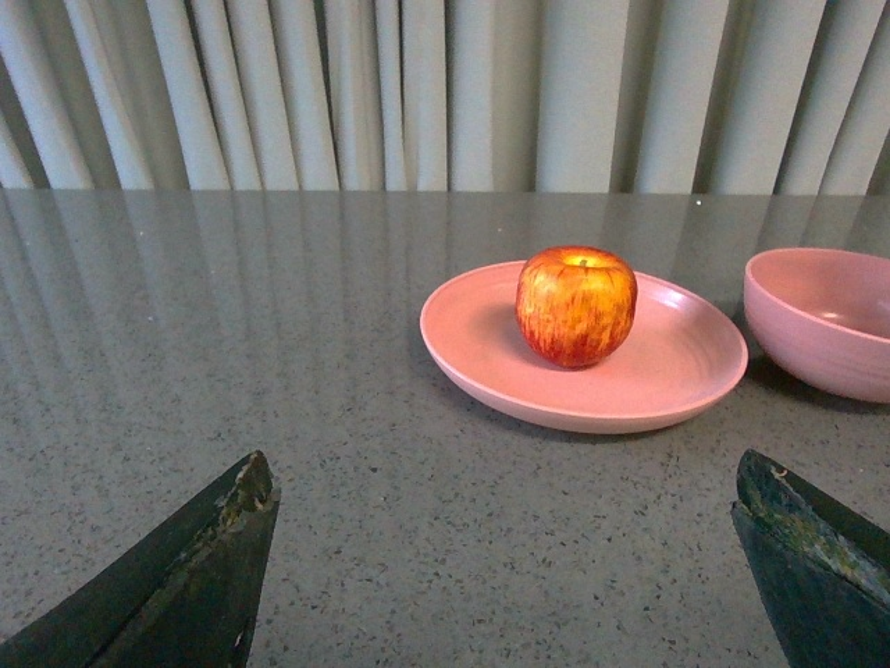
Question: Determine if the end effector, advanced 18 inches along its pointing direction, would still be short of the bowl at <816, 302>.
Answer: No

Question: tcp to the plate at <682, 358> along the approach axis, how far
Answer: 8.5 inches

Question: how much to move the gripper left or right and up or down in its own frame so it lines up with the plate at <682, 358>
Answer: Right 5.5 inches; down 4.4 inches

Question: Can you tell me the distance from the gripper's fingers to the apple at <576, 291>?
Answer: 8.5 inches

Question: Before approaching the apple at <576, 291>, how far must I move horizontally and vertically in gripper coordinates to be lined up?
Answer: Right 2.5 inches; down 2.3 inches

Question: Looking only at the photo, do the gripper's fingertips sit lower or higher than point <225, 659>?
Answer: Higher

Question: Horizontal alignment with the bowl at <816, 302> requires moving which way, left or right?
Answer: Right

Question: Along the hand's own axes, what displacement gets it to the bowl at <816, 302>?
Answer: Right 9.7 inches; down 3.8 inches; forward 10.3 inches

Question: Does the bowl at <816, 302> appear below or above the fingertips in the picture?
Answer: Above

